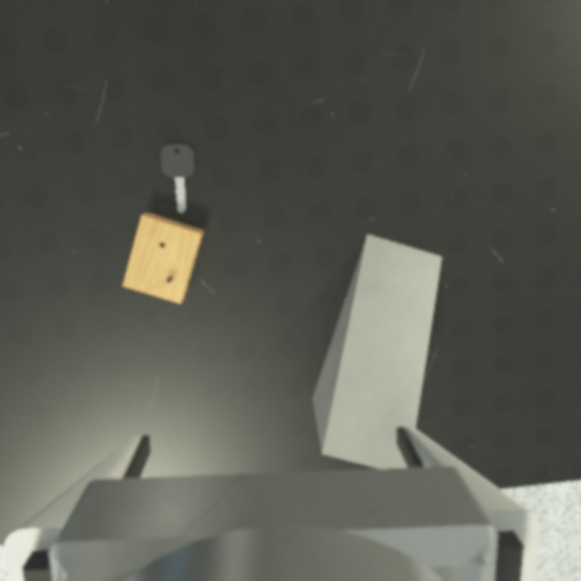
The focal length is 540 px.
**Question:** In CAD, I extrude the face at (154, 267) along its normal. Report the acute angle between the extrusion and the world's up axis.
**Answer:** about 0°

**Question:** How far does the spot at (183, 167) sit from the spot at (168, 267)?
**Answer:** about 8.2cm

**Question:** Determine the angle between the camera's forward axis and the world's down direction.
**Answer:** about 14°

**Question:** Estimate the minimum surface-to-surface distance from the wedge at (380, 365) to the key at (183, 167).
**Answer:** about 15.1cm

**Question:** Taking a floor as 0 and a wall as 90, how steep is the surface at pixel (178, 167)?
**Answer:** about 0°

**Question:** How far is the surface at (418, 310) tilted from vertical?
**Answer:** about 58°

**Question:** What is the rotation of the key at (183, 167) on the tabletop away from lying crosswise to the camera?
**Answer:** about 89°

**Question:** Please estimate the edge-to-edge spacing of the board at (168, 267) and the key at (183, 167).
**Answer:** about 0.9cm

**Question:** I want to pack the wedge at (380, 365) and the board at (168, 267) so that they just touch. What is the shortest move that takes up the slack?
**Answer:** about 13.2cm

